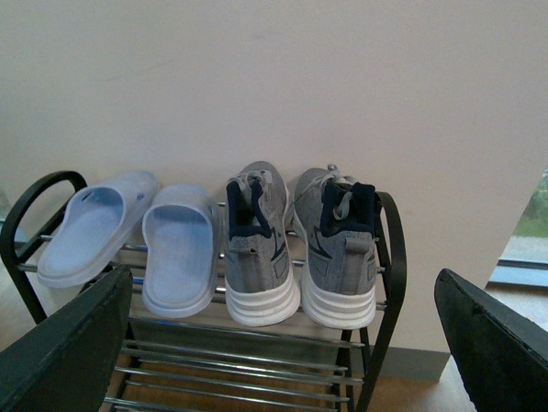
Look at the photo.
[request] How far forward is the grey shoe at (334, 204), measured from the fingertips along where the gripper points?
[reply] 25 cm.
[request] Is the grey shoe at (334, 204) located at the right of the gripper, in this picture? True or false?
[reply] True.
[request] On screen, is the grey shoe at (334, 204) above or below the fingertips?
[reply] Above.
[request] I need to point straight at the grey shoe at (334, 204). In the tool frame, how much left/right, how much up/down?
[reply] Right by 8 cm, then down by 13 cm.
